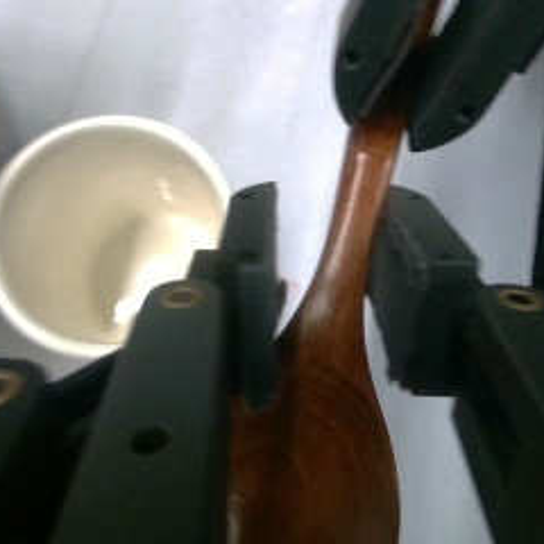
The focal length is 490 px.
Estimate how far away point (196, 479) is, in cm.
4.9
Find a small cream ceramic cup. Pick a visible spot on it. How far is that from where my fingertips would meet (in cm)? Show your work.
Where the fingertips would meet: at (312, 250), depth ≈ 10.8 cm
Small cream ceramic cup: at (98, 227), depth ≈ 16.8 cm
Ahead = object depth - fingertip depth = 16.8 - 10.8 = 6.0 cm
Right of the fingertips ≈ -7.0 cm
Down from the fingertips ≈ -1.1 cm
Straight-line distance = sqrt(ahead^2 + right^2 + down^2) = sqrt(6.0^2 + (-7.0)^2 + (-1.1)^2) = 9.3 cm
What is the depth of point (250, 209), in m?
0.095
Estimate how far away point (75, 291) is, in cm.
16.1
